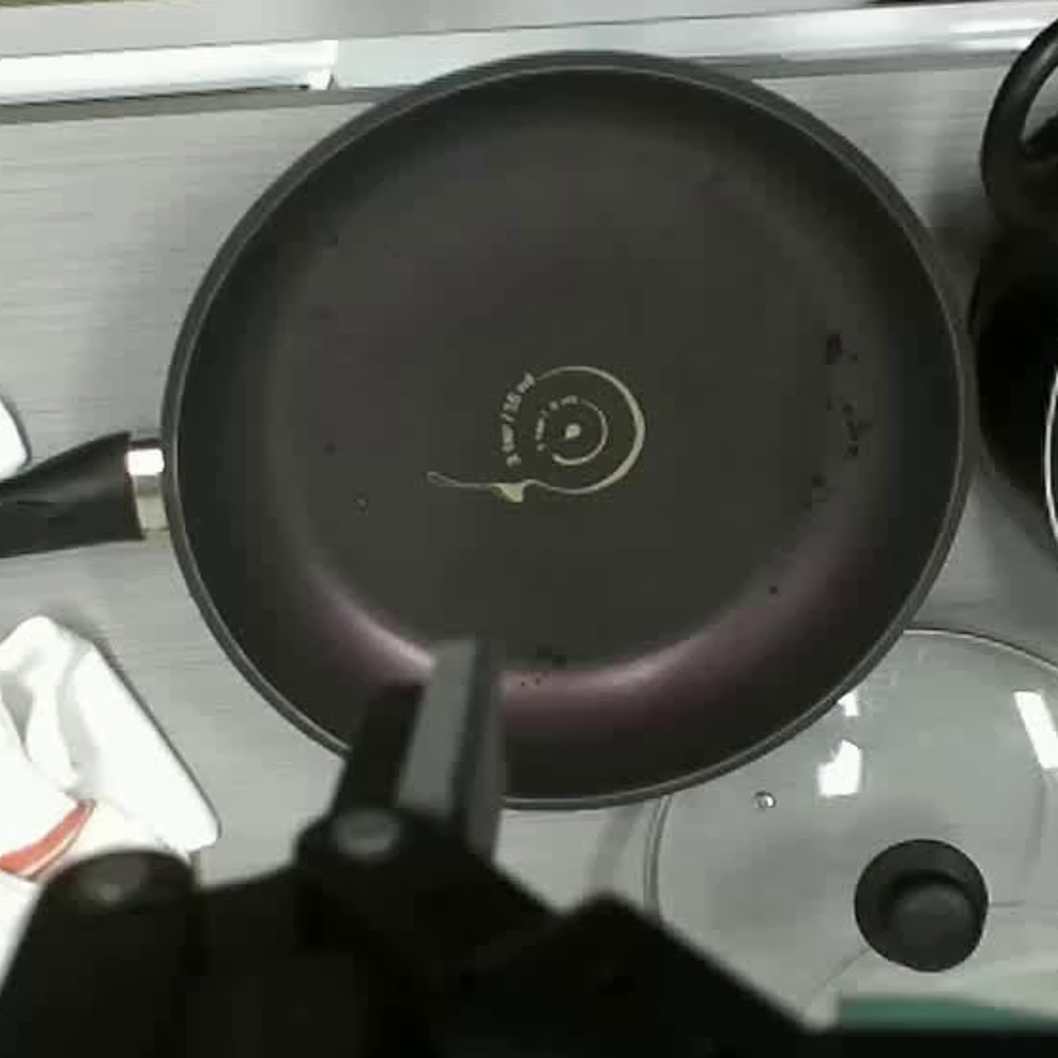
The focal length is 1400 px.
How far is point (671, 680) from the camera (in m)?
0.633
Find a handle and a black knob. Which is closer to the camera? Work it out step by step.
Handle: at (73, 501), depth ~ 52.2 cm
Black knob: at (923, 888), depth ~ 62.6 cm
Comparison: 52.2 < 62.6
Answer: handle
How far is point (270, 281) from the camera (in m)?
0.524
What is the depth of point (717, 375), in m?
0.581
